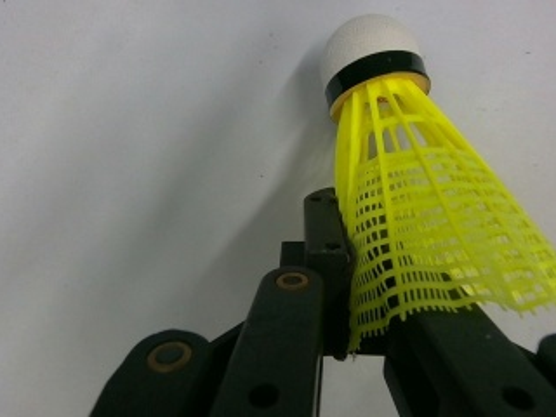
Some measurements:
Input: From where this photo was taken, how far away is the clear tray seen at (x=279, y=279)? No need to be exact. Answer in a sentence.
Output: I can't tell, because I don't see any clear tray.
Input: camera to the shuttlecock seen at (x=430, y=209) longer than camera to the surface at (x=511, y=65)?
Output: nope
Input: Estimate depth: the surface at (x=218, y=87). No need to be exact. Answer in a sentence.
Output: From the viewpoint of this photo, the surface at (x=218, y=87) is 12 centimetres away.
